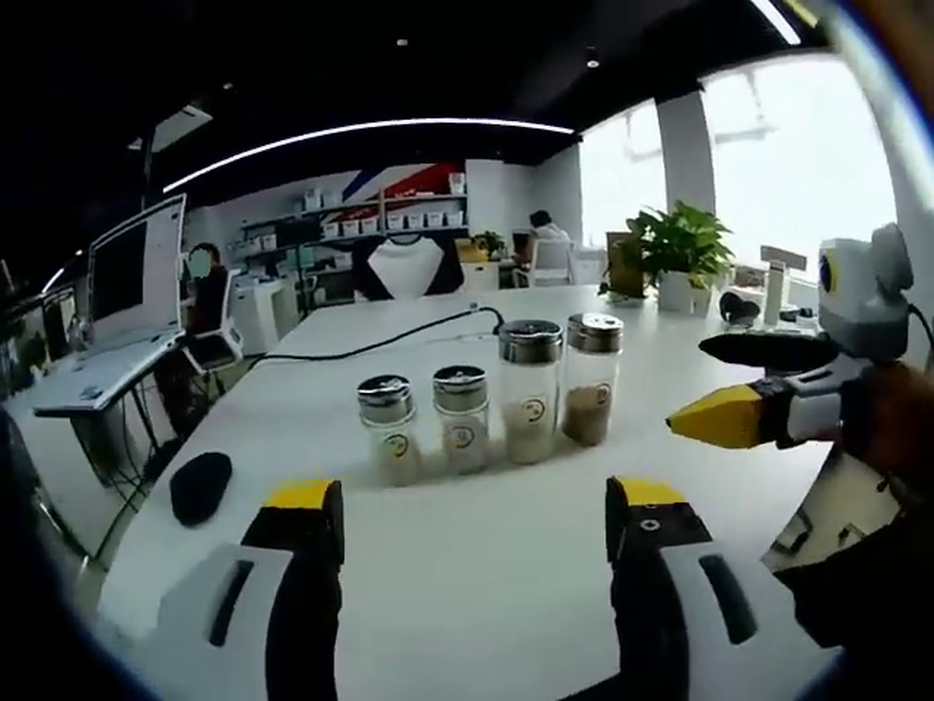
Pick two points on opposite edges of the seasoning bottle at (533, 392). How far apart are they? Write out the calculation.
True span ~ 4.8 cm
Endpoints: (502, 392), (558, 392)
Span in the image = 558 - 502 = 56 px
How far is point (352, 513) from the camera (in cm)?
21.2
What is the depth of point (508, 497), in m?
0.233
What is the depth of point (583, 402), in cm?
28.0
